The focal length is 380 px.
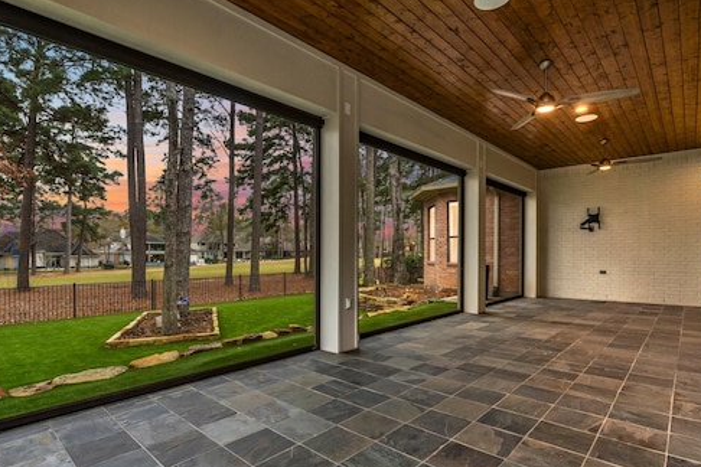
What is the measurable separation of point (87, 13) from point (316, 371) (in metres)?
3.12

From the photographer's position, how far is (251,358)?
3786 mm

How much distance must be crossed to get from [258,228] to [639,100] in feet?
17.9

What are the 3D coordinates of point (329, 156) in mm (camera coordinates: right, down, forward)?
(-230, -836, 4281)

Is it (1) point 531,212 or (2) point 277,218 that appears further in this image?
(1) point 531,212

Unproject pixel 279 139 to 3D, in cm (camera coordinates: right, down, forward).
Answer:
(-102, -133, 555)

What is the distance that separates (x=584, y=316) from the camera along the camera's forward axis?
635 cm

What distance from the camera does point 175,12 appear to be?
2.92 metres

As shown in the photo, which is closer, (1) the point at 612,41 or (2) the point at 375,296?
(1) the point at 612,41

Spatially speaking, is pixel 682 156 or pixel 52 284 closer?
pixel 52 284

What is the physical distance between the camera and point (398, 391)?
293cm

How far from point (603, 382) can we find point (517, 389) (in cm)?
81

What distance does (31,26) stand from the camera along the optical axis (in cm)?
245

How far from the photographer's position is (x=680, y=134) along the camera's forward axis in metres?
6.76

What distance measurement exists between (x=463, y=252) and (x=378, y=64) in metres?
3.78

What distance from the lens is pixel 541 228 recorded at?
9.22 meters

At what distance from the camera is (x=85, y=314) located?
408 centimetres

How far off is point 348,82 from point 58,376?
3.96 meters

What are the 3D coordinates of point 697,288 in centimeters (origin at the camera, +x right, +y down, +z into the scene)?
(671, 109, 740)

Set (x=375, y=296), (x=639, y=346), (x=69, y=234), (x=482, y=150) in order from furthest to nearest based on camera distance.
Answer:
(x=375, y=296) → (x=482, y=150) → (x=639, y=346) → (x=69, y=234)

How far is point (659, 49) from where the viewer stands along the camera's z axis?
13.1 ft

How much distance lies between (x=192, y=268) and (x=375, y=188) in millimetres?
5568

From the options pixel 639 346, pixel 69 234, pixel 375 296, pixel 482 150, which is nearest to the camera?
pixel 69 234
